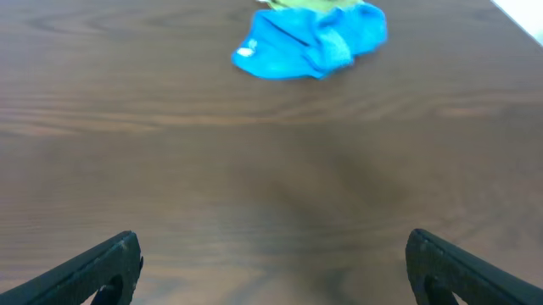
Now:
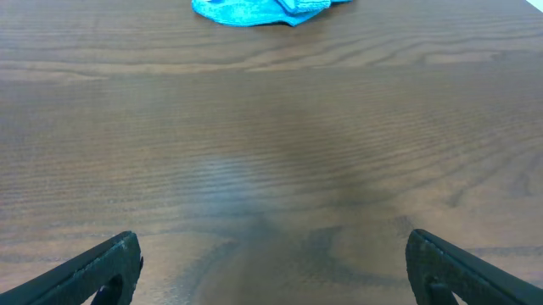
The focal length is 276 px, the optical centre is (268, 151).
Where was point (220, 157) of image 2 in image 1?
[255, 202]
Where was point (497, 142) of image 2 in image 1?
[494, 196]
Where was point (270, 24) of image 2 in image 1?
[298, 77]
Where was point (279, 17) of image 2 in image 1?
[306, 71]
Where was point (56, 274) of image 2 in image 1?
on the gripper
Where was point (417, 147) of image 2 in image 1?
[420, 199]
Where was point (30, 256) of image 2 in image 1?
hidden
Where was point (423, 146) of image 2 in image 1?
[426, 198]
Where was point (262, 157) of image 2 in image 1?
[289, 203]
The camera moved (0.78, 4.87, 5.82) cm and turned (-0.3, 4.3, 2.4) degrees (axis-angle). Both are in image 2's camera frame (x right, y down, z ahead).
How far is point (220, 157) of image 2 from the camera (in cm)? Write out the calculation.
In image 1: (255, 202)
Lens distortion: small
Corrected for the turn = (255, 202) rotated by (0.3, -4.3, -2.4) degrees = (236, 202)
Shift in y = 202 - 157 = 45 px
Pixels from centre = 202 - 151 = 51 px
Depth = (focal length · move down - pixels from centre · move ahead) / shift = (276 · 4.87 - 51 · 5.82) / 45 = (1344.12 - 296.82) / 45 = 1047.3 / 45 = 23.3 cm
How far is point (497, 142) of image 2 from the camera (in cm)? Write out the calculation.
In image 1: (494, 196)
Lens distortion: small
Corrected for the turn = (494, 196) rotated by (0.3, -4.3, -2.4) degrees = (463, 184)
Shift in y = 184 - 142 = 42 px
Pixels from centre = 184 - 151 = 33 px
Depth = (focal length · move down - pixels from centre · move ahead) / shift = (276 · 4.87 - 33 · 5.82) / 42 = (1344.12 - 192.06) / 42 = 1152.06 / 42 = 27.4 cm
